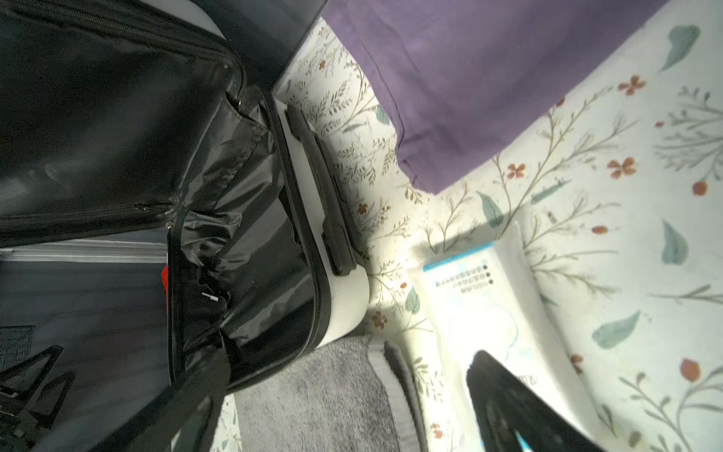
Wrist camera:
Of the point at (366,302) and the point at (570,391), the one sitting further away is the point at (366,302).
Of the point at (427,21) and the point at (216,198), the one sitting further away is the point at (216,198).
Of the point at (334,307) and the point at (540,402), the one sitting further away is the point at (334,307).
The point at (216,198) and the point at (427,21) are 43 cm apart.
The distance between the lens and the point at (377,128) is 32 cm.
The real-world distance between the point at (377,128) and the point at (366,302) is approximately 20 cm.
